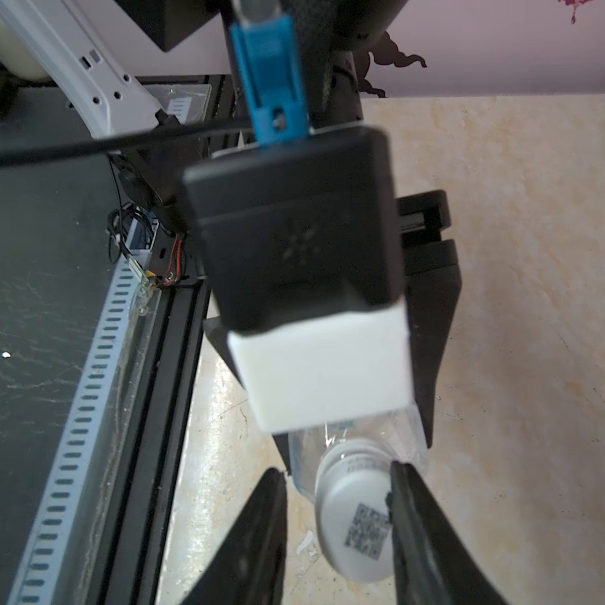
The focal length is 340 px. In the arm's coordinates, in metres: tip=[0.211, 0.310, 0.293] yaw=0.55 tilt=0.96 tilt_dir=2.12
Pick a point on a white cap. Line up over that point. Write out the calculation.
White cap: pixel (354, 486)
Where the gripper would land: (339, 484)
Gap right in the image ≈ 0.004 m
Gap up in the image ≈ 0.000 m
Image right, in the arm's axes = (cos(yaw), sin(yaw)) = (cos(0.55), sin(0.55)) = (0.853, 0.523)
Image up, in the arm's axes = (-sin(yaw), cos(yaw)) = (-0.523, 0.853)
Move = gap right × image right + gap up × image up = 0.004 × (0.853, 0.523) + 0.000 × (-0.523, 0.853) = (0.003, 0.002) m
Goal = tip + move = (0.211, 0.310) + (0.003, 0.002) = (0.214, 0.312) m
Distance to move = √(0.003² + 0.002²) = 0.004 m
Lined up before the move (within 0.02 m)? 0.004 < 0.02, so yes
